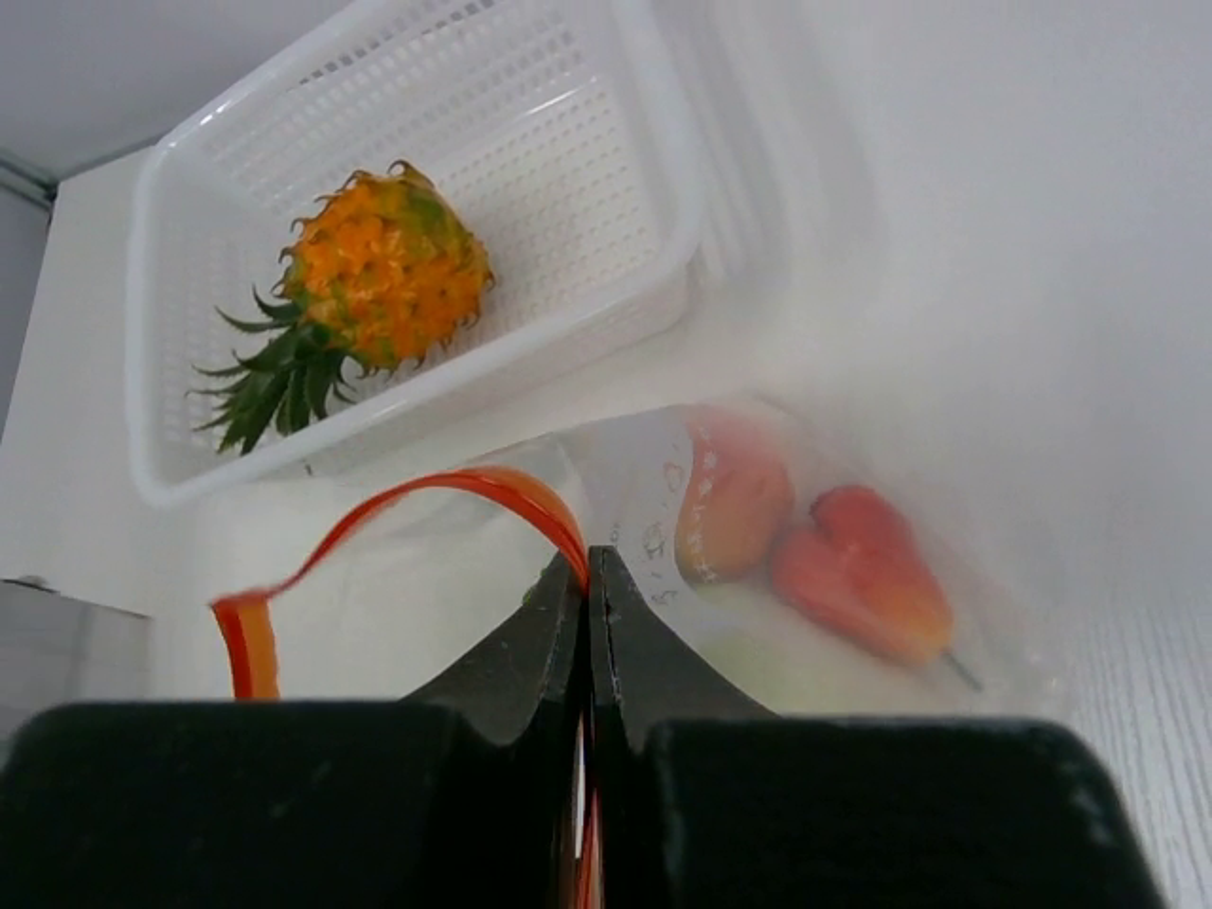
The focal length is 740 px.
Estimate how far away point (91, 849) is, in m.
0.030
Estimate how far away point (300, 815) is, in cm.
3.1
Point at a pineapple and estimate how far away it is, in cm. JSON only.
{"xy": [385, 275], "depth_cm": 38.6}
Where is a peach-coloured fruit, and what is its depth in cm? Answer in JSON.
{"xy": [739, 502], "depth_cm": 35.4}
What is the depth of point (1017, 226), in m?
0.351
